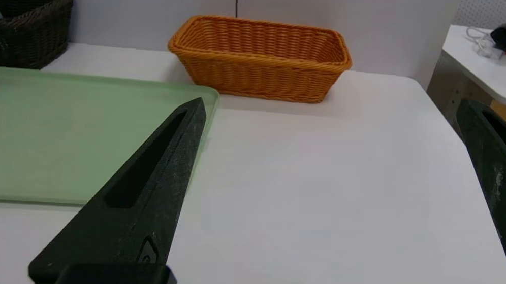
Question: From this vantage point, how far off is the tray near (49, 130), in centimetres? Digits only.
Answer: 42.8

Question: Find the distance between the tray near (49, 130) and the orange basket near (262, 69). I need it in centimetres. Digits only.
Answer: 30.1

